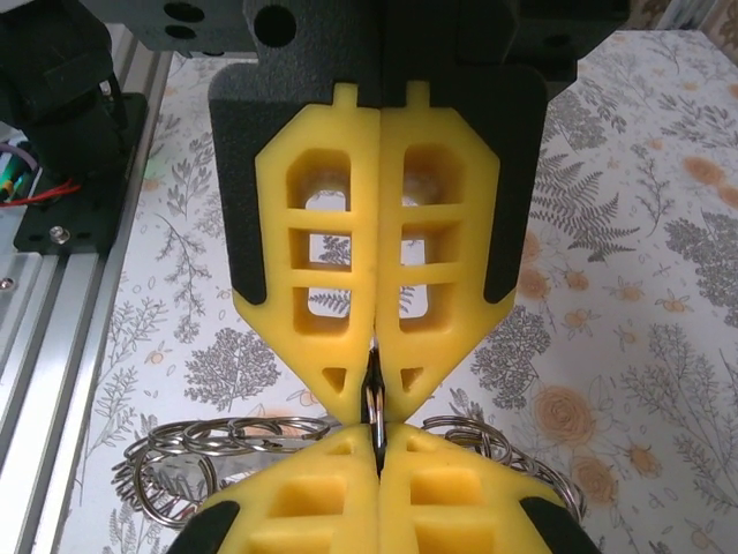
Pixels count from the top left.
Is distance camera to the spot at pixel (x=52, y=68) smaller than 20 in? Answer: Yes.
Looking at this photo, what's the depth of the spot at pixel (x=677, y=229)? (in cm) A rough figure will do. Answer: About 41 cm.
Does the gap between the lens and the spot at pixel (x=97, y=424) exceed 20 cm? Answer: Yes.
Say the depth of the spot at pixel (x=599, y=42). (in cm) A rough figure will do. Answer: About 10 cm.
